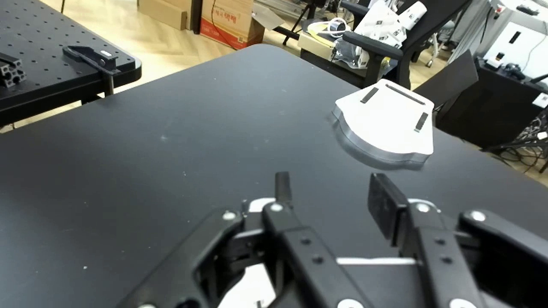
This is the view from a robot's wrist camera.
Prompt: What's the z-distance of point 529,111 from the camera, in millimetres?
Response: 2008 millimetres.

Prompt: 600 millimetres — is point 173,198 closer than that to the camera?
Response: Yes.

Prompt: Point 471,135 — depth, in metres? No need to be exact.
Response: 2.26 metres.

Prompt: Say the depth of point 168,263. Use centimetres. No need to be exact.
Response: 9 centimetres.

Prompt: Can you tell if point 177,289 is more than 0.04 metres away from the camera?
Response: Yes.

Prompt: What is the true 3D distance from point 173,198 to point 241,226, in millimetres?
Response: 256 millimetres.

